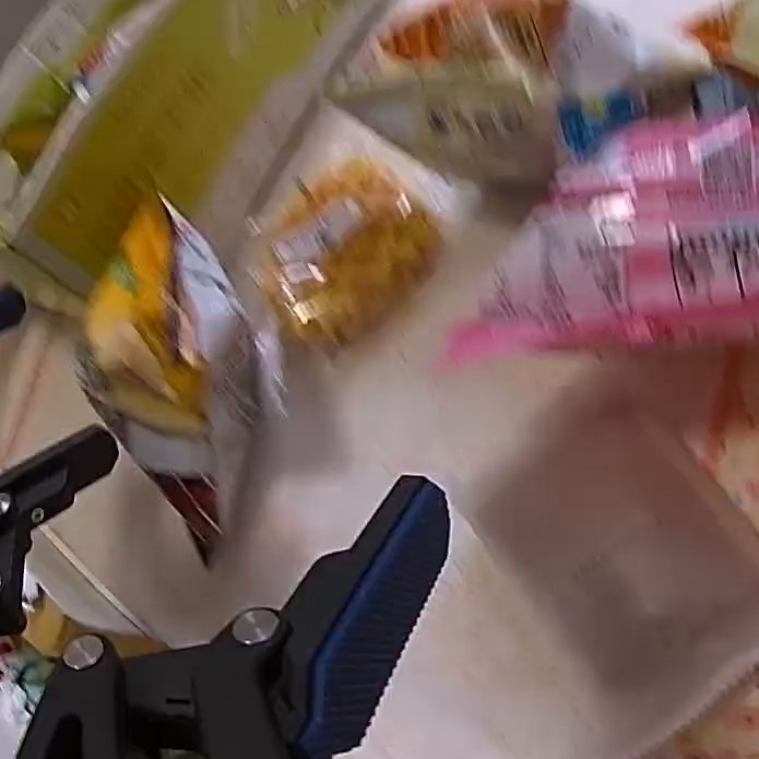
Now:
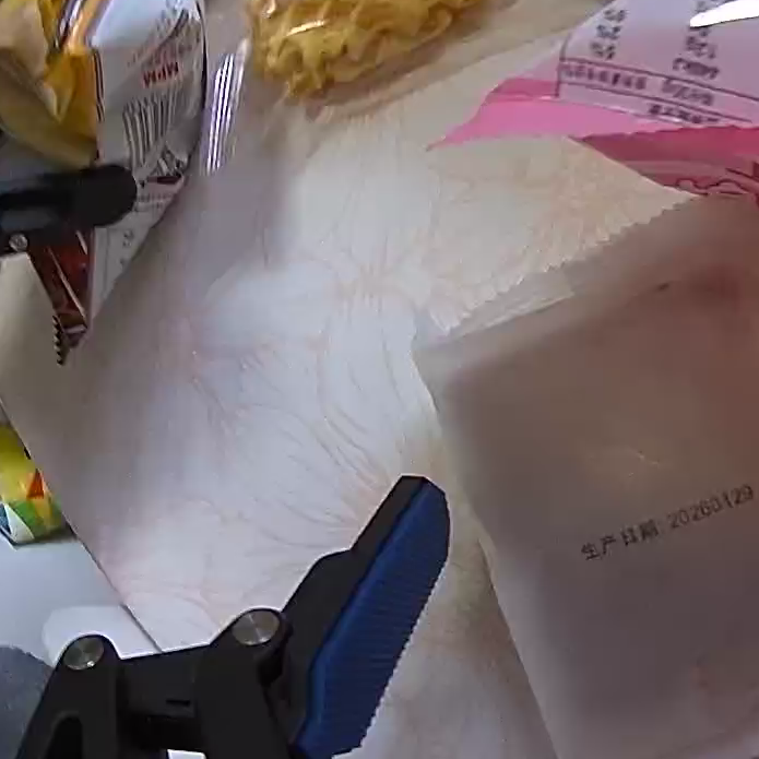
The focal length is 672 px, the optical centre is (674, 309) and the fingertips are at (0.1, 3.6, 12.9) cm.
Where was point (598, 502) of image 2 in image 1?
[582, 557]
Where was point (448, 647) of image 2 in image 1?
[523, 688]
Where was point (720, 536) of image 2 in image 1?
[650, 554]
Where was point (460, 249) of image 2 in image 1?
[462, 427]
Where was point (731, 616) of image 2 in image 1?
[679, 604]
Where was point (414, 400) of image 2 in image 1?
[459, 531]
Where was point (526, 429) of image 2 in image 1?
[532, 528]
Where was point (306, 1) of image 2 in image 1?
[307, 282]
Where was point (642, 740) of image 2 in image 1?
[649, 701]
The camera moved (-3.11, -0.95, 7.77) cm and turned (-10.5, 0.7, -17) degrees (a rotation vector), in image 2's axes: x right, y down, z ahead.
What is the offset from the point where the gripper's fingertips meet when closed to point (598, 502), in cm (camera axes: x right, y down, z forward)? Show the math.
In image 1: (582, 557)
Lens distortion: too large to triangulate
Estimated depth ≈ 12.4 cm
Right of the camera ≈ -1.5 cm
Down from the camera ≈ 3.7 cm
Offset = (right, down, depth) - fingertips = (-1.5, 3.7, 12.4) - (0.1, 3.6, 12.9) = (-1.6, 0.1, -0.5) cm
Between the fingers? yes
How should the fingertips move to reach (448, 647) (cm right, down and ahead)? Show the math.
In image 1: (523, 688)
Lens distortion: too large to triangulate
Estimated depth ≈ 13.3 cm
Right of the camera ≈ -5.2 cm
Down from the camera ≈ 7.7 cm
Offset = (right, down, depth) - fingertips = (-5.2, 7.7, 13.3) - (0.1, 3.6, 12.9) = (-5.3, 4.1, 0.4) cm
Between the fingers? no
